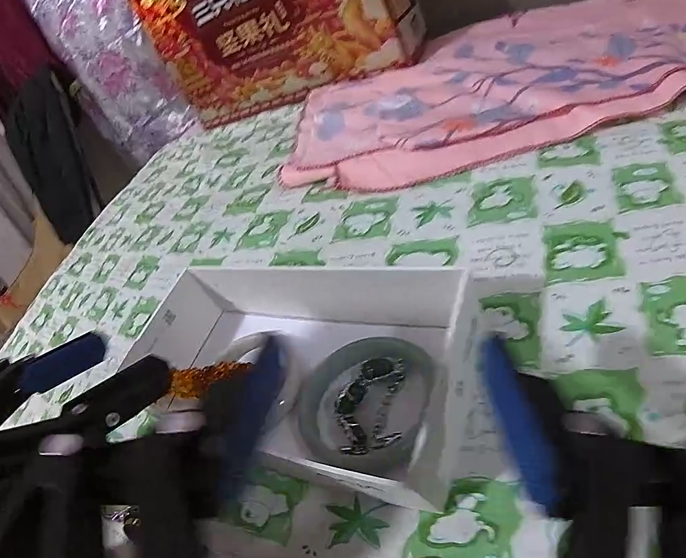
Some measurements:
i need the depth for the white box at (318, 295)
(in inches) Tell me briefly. Close to 9.0in.
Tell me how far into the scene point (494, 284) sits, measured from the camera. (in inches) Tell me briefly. It's 8.4in away.
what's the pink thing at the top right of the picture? a pink patterned cloth
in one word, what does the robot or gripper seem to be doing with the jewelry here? sorting
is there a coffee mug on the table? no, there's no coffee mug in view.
